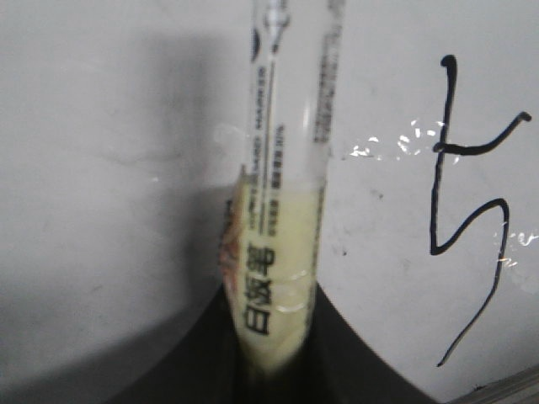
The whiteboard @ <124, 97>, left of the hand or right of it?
Left
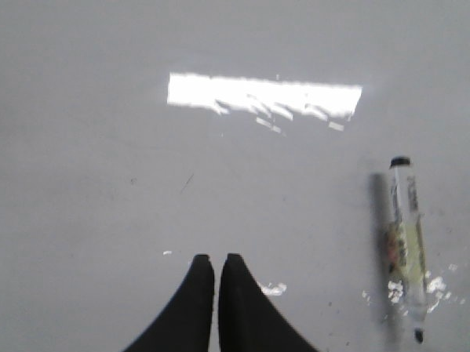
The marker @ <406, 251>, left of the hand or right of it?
Right
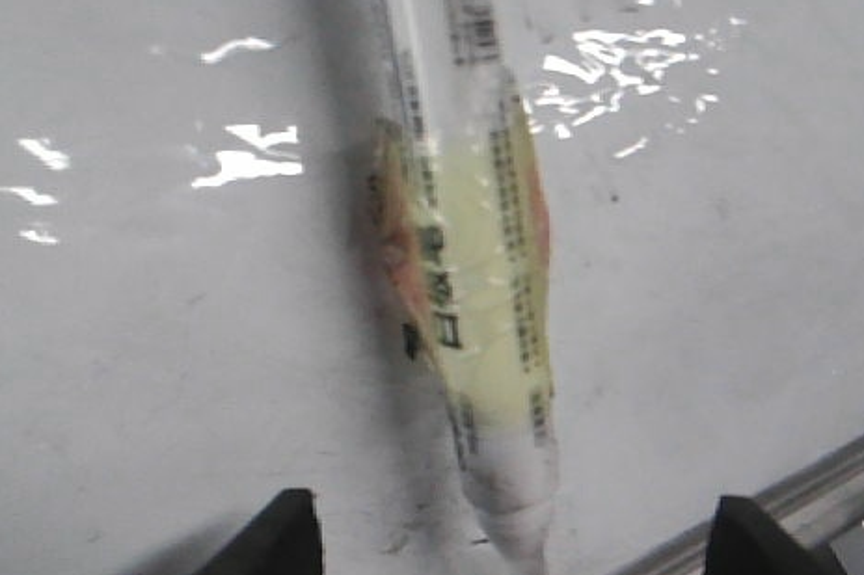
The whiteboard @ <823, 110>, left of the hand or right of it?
Right
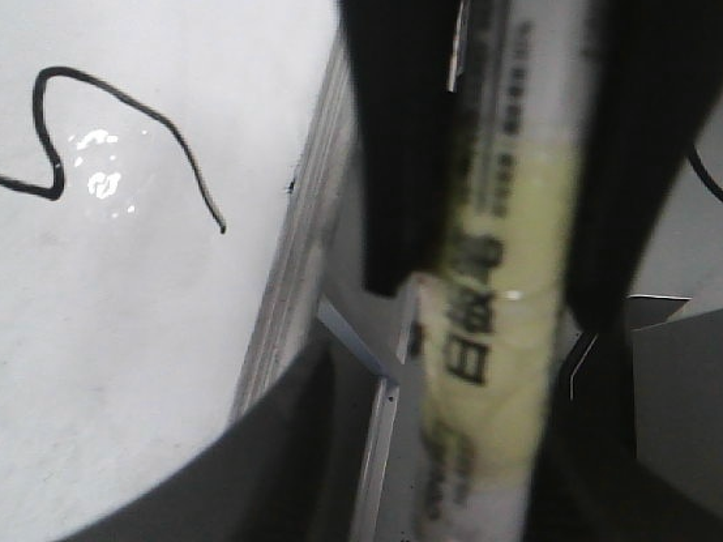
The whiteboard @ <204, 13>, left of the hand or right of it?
Left
